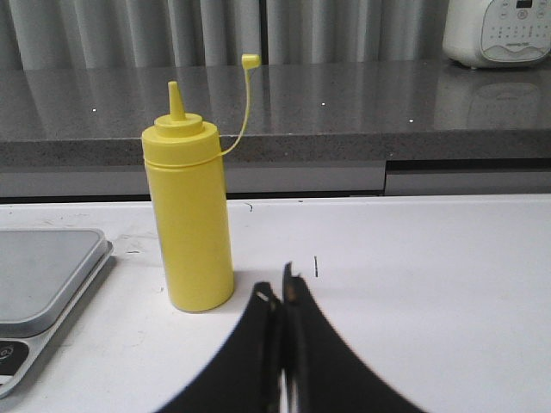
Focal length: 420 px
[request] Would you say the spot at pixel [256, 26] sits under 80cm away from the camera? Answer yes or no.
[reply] no
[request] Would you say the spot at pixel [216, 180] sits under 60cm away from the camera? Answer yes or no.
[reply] yes
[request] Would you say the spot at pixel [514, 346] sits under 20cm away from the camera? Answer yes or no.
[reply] no
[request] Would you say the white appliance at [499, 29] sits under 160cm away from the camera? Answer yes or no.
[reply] yes
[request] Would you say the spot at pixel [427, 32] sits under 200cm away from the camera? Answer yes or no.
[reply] yes
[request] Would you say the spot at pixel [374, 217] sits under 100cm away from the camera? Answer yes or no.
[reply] yes
